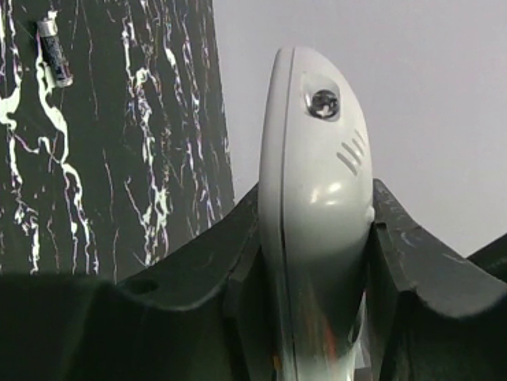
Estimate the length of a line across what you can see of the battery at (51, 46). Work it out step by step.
Physical size ≈ 4.4 cm
Edges: (43, 19), (64, 87)
Size in pixels = √((64 - 43)² + (87 - 19)²) = 71 px
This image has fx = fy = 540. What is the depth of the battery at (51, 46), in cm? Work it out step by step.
Distance from the camera = focal length × physical size / size in pixels = 540 × 4.4 / 71 = 33.5 cm
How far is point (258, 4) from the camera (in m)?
0.79
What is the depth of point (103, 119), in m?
0.40
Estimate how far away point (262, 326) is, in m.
0.10
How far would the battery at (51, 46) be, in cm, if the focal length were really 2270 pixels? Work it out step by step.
Distance from the camera = focal length × physical size / size in pixels = 2270 × 4.4 / 71 = 140.7 cm
